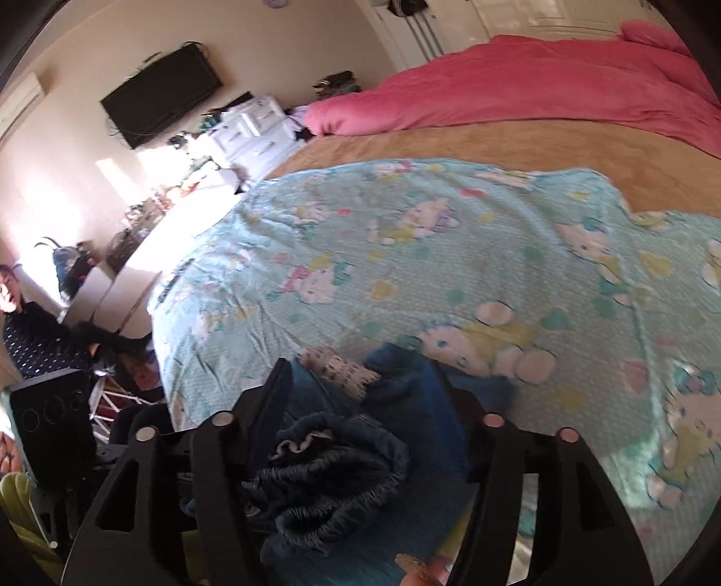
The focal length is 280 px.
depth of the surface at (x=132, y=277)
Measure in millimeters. 1101 millimeters
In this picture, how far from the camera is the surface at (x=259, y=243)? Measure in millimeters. 513 millimeters
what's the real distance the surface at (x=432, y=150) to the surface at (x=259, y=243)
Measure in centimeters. 37.9 centimeters
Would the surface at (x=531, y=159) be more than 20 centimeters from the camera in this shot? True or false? true
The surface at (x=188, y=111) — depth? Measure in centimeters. 126.2 centimeters
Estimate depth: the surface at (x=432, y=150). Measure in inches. 18.0 inches
